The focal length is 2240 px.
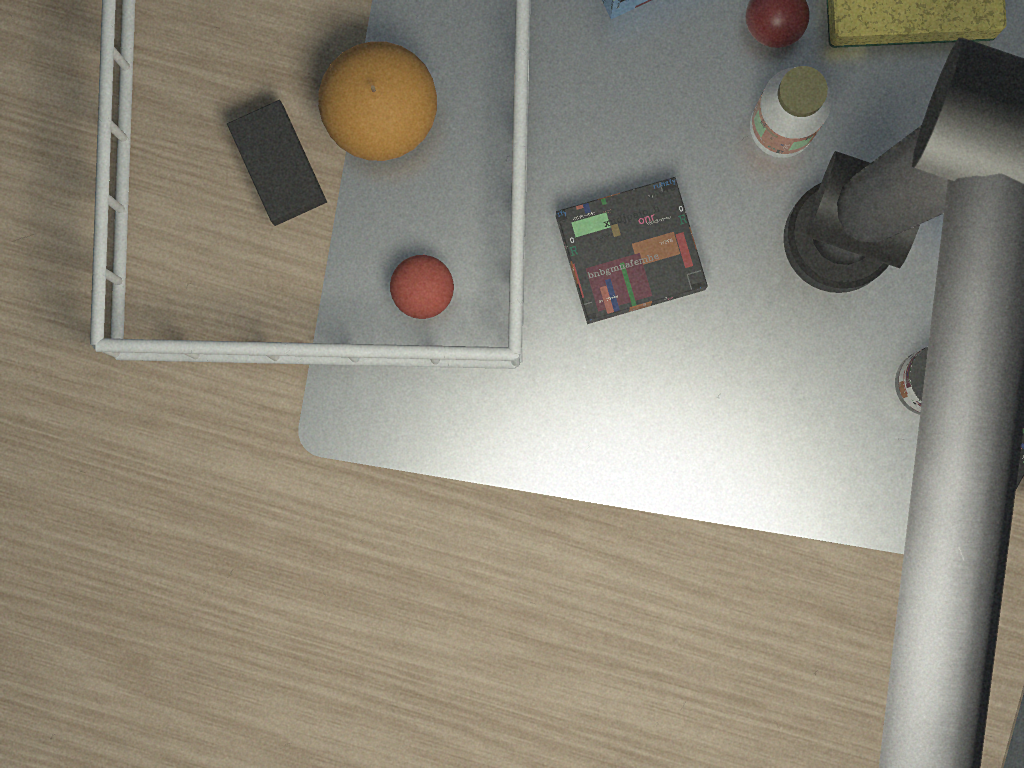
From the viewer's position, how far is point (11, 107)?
1.533 metres

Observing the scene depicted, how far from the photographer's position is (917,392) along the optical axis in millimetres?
1439

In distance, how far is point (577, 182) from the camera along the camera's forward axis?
1.523m

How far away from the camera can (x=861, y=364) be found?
1.513 meters

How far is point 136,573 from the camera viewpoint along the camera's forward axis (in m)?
1.510

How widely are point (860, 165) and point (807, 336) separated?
18.3cm

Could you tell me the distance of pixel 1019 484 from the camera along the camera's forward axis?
150.7 centimetres

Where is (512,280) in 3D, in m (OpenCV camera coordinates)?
(0.000, -0.066, 1.441)

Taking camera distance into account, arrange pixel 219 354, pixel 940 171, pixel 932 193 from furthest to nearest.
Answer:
pixel 219 354, pixel 932 193, pixel 940 171

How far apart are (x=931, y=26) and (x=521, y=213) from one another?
305mm

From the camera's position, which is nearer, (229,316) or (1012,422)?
(1012,422)

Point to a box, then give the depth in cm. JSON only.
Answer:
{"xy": [276, 162], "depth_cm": 150.1}

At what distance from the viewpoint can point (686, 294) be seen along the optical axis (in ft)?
4.944

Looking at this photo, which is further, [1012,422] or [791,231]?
[791,231]

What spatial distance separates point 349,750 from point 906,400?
439mm

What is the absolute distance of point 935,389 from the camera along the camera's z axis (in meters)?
0.919

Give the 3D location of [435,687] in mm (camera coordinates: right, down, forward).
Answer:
(-51, 203, 1503)

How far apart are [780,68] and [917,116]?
3.88 inches
